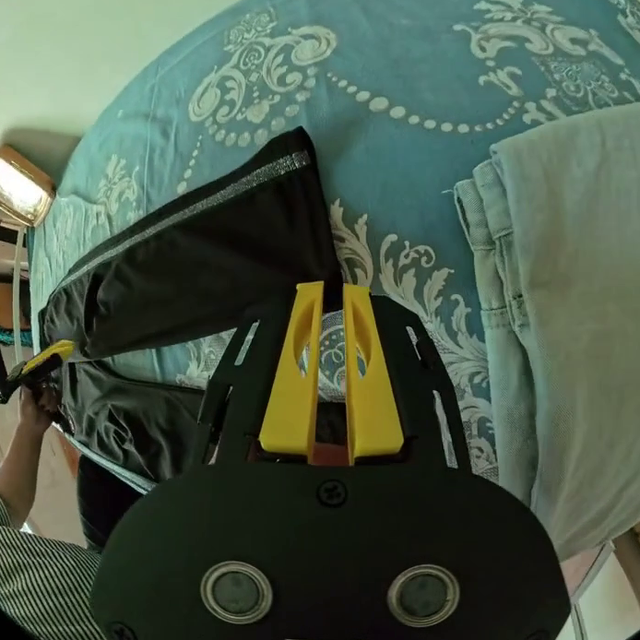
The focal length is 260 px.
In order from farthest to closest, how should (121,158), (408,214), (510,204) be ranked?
(121,158), (408,214), (510,204)

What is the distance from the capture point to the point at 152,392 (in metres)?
0.34

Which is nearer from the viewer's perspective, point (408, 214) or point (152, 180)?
point (408, 214)

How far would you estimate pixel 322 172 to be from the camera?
0.765 ft

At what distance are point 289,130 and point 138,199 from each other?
0.31 meters

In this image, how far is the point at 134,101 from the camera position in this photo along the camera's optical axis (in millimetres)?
382

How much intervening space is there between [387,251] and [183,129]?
386 mm

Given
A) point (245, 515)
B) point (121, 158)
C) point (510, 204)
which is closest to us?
point (245, 515)

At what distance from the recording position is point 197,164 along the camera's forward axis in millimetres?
301

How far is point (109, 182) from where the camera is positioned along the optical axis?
0.41 meters

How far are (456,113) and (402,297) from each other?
0.19m

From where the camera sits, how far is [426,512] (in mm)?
44

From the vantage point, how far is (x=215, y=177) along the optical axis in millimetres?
288

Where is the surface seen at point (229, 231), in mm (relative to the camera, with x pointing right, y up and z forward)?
(-103, 97, 271)

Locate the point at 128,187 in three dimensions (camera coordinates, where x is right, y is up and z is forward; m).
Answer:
(-0.370, 0.242, 0.377)

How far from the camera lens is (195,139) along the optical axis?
0.997 feet

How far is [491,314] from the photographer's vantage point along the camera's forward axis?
0.17m

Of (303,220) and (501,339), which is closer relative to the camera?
(501,339)

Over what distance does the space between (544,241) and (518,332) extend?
0.224 ft

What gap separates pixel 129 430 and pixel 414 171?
571 millimetres

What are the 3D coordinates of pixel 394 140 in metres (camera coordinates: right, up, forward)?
(0.070, 0.170, 0.205)

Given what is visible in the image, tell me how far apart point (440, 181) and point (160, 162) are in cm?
42.3

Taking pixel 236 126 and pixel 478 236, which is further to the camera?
pixel 236 126
